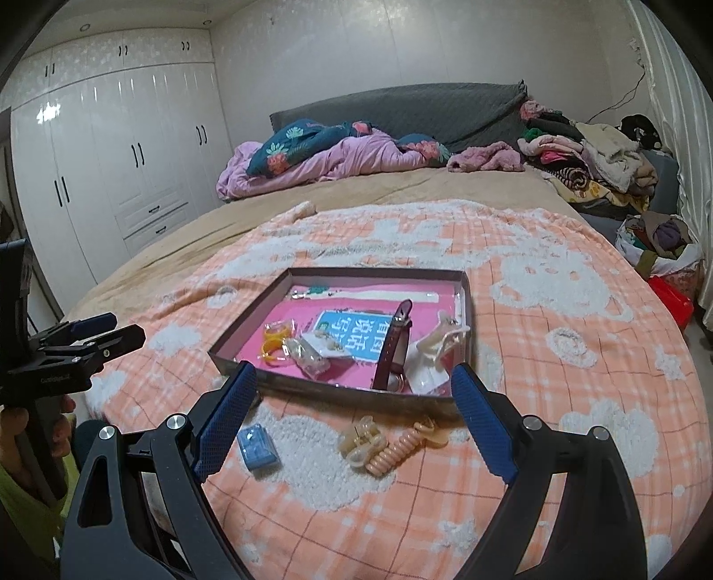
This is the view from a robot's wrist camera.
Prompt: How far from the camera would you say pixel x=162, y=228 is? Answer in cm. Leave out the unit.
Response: 199.8

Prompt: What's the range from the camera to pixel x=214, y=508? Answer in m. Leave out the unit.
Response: 0.180

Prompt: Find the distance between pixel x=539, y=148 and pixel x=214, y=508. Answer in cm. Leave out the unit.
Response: 186.2

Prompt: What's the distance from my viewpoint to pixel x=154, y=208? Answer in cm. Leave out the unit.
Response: 187.6

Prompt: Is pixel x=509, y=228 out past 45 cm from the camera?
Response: yes

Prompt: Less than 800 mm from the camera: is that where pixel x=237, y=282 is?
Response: yes

